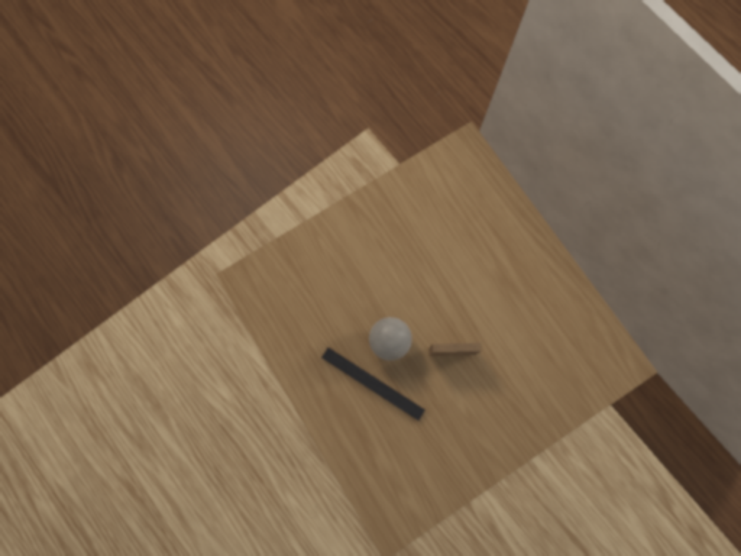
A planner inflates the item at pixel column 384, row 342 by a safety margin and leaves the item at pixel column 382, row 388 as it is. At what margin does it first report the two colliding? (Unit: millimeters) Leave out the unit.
28
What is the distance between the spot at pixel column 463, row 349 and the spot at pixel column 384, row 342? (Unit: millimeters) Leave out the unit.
103
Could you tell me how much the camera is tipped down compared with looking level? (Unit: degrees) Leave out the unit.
77
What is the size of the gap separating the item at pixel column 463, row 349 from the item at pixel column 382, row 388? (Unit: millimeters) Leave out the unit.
63
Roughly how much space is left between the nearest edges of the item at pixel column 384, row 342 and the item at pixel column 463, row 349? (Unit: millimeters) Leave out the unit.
26
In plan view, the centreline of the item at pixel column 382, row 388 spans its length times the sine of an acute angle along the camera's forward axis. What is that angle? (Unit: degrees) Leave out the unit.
33
